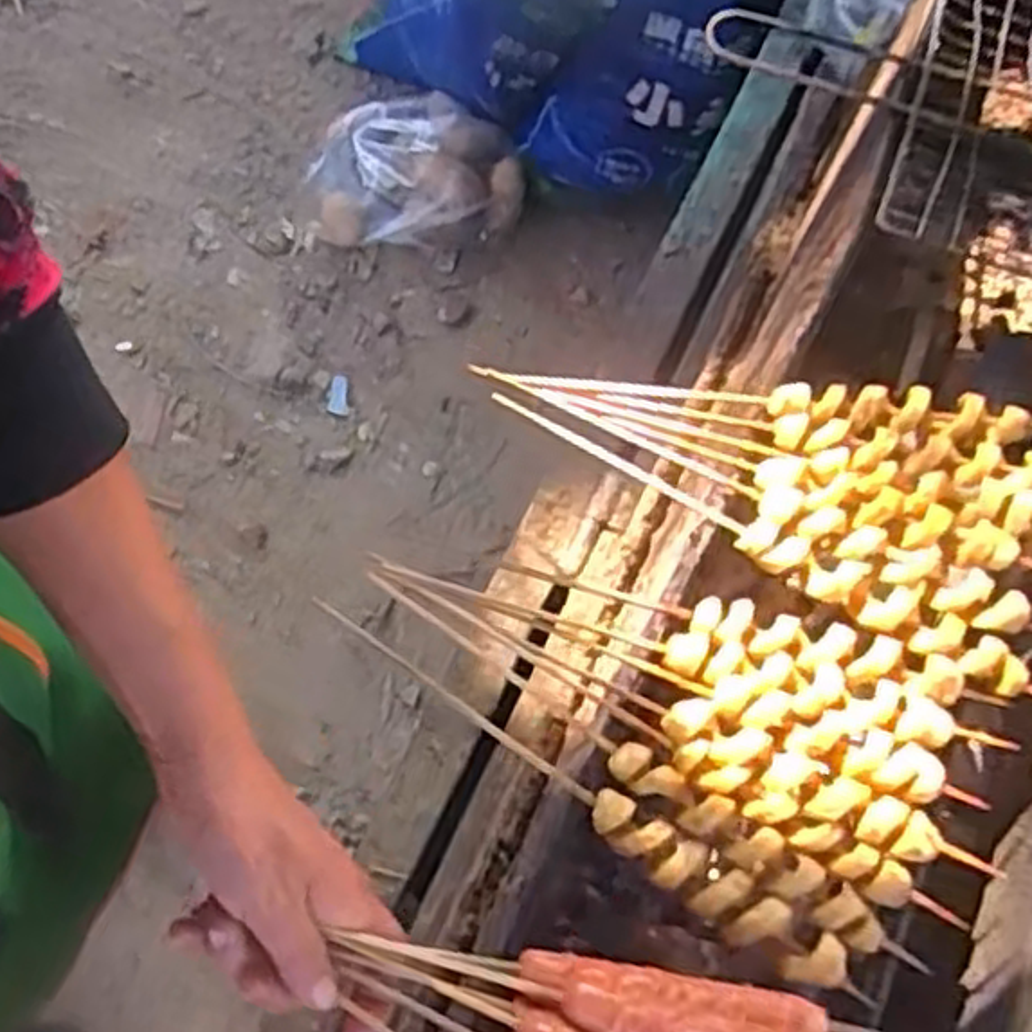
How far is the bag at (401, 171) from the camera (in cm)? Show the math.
Endpoints: (305, 176), (524, 176)
Actual size ≈ 28.7 cm
Apparent size = 524 - 305 = 219 px
Focal length ≈ 1130 px
Distance = focal length · actual size / apparent size = 1130 · 28.7 / 219 = 148.1 cm
